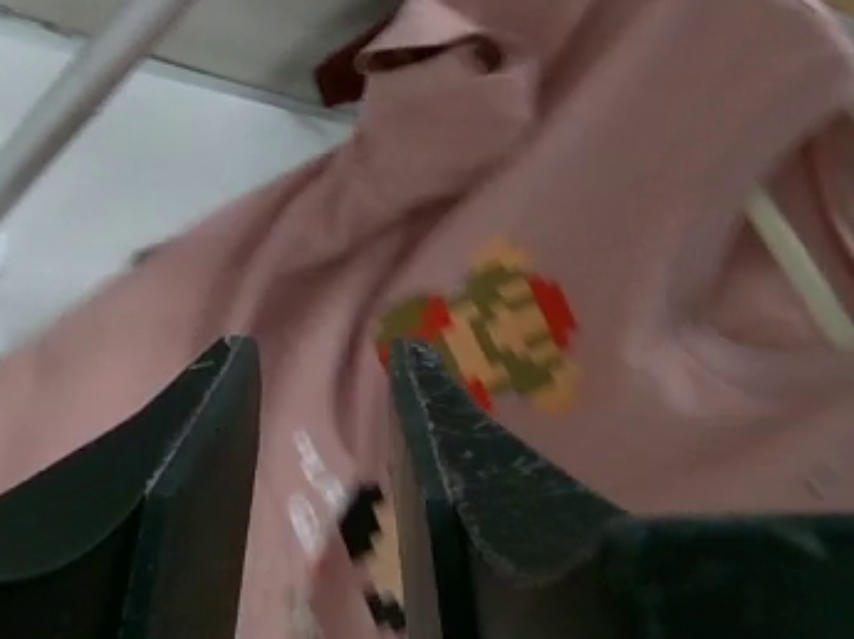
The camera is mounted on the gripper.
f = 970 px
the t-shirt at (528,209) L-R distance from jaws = 0.092 m right.
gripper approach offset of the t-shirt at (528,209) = 0.234 m.
